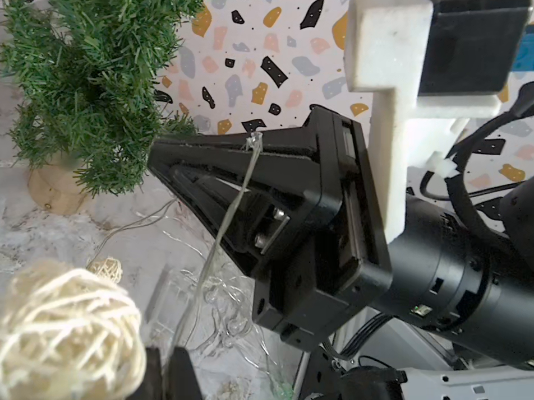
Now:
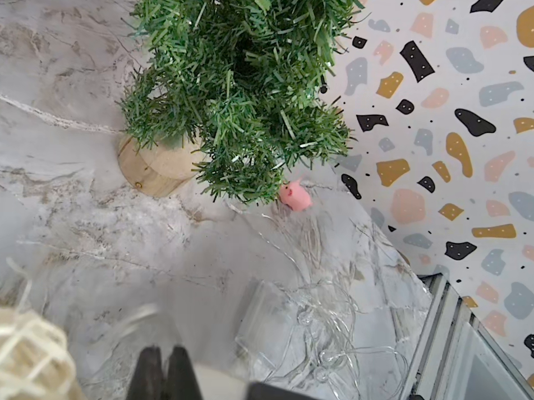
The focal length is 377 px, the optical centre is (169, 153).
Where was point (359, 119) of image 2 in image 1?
[244, 125]
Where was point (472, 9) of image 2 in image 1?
[301, 27]
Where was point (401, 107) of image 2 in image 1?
[272, 110]
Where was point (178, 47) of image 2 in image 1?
[39, 81]
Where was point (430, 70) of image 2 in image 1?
[284, 77]
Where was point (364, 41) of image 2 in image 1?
[233, 61]
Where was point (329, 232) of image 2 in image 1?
hidden
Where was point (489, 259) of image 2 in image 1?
hidden
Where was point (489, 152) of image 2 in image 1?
hidden
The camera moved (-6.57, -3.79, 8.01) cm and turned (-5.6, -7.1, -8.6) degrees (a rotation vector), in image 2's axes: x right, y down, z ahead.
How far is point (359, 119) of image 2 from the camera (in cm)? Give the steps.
Match in image 1: (244, 125)
Lens distortion: small
Corrected for the turn = (244, 125) rotated by (5.6, 7.1, 8.6) degrees = (301, 102)
Disparity in x = 301 - 359 = -58 px
Pixels from centre = 301 - 169 = 132 px
Depth = (focal length × move right - pixels from centre × move ahead) / disparity = (377 × (-6.57) - 132 × 8.01) / (-58) = (-2476.89 - 1057.32) / (-58) = -3534.21 / (-58) = 60.9 cm
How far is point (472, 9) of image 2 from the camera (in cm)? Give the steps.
Match in image 1: (301, 27)
Lens distortion: small, but non-square pixels can throw off triangulation
Depth ≈ 46.8 cm
